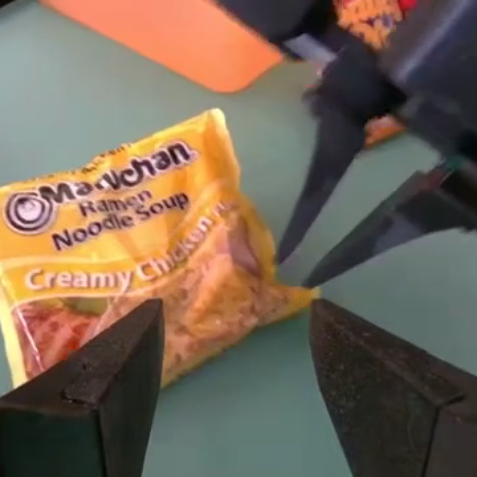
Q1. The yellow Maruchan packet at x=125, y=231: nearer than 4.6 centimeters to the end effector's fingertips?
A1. No

